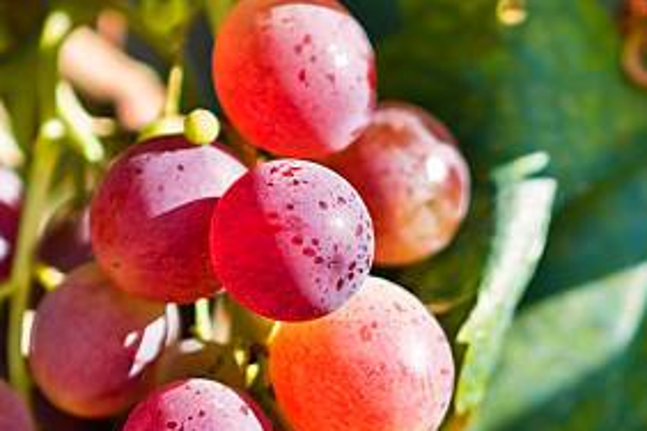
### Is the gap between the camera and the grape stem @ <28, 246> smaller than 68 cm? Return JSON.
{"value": true}

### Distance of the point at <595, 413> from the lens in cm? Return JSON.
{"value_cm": 31.0}

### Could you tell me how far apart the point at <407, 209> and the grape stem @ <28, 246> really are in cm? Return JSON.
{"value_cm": 4.9}

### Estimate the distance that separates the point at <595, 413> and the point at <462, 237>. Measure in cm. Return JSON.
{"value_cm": 4.2}

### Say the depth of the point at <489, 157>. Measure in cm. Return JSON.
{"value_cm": 28.9}

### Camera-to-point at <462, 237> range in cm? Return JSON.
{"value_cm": 27.9}

